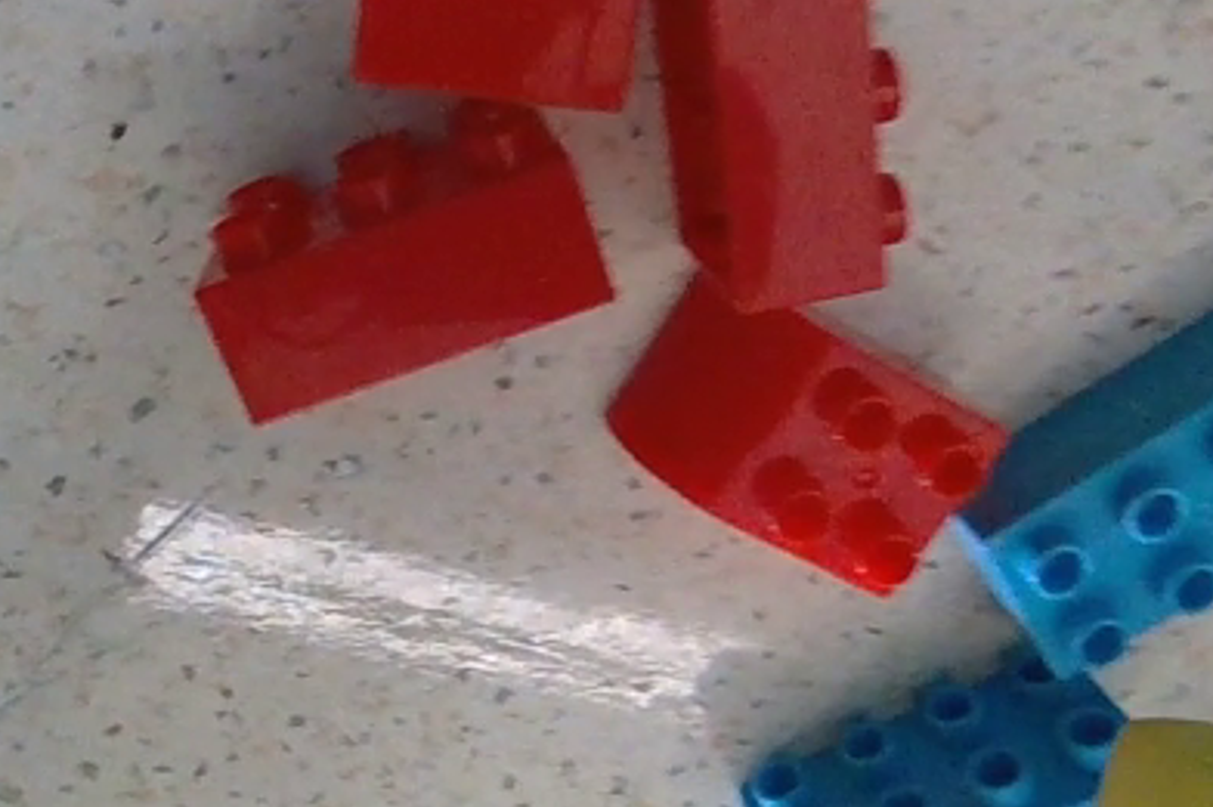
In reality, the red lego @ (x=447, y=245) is 0.030 m wide.
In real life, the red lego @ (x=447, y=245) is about 0.047 m long.
